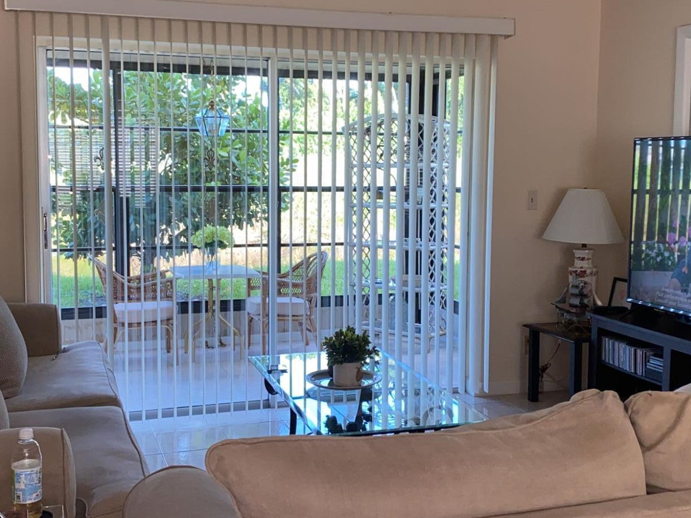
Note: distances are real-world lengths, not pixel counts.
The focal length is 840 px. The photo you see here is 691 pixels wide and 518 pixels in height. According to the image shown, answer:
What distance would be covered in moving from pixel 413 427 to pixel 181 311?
1.87 m

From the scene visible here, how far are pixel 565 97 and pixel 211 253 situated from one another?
227 centimetres

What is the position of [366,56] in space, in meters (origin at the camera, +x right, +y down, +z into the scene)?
(0.12, -1.12, 4.61)

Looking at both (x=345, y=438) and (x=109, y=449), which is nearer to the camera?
(x=345, y=438)

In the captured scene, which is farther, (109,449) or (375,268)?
(375,268)

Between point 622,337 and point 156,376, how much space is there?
2471 millimetres

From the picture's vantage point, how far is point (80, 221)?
13.8 feet

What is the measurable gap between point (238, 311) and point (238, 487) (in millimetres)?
3321

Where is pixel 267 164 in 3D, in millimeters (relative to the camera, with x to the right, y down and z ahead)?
(-415, -504, 4479)

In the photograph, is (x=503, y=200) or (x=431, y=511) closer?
(x=431, y=511)

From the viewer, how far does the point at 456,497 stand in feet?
4.39

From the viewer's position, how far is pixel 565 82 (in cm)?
493

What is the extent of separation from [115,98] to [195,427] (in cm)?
174

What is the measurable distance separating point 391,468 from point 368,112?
350 centimetres

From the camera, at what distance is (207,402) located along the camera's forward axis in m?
4.62

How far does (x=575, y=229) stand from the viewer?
4628 millimetres

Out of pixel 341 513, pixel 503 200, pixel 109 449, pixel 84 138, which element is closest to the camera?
pixel 341 513

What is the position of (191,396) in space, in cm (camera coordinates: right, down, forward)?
(-83, 74, 456)

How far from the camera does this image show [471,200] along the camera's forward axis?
4857 millimetres

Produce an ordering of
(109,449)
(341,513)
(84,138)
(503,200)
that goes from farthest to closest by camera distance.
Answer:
(503,200)
(84,138)
(109,449)
(341,513)

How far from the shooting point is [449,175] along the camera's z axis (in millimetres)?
4762

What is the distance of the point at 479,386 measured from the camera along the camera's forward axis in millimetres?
5037

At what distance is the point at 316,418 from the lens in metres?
3.07
